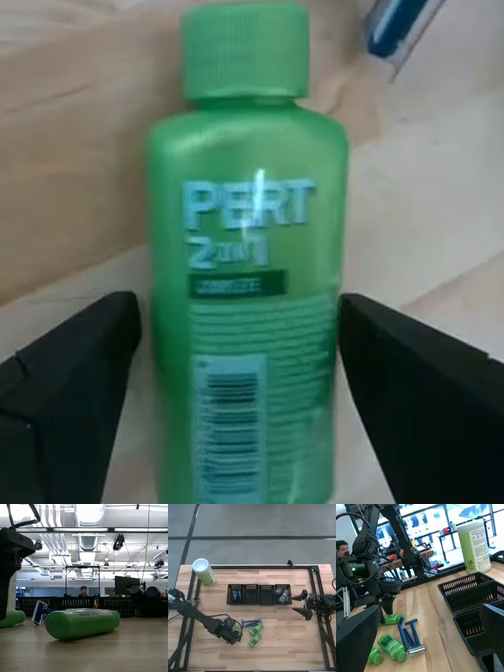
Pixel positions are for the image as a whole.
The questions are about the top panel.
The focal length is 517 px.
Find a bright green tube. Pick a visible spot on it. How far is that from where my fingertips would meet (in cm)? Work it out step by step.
Where the fingertips would meet: at (234, 312), depth: about 11.0 cm
Bright green tube: at (248, 282), depth: about 8.1 cm
Forward = object depth - fingertip depth = 8.1 - 11.0 = -2.9 cm
Right of the fingertips: about 0.0 cm
Down from the fingertips: about -1.0 cm
Straight-line distance = sqrt(forward^2 + right^2 + down^2) = sqrt((-2.9)^2 + 0.0^2 + (-1.0)^2) = 3.1 cm
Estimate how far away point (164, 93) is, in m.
0.09
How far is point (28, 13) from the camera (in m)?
0.08
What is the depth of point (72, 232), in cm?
9.3
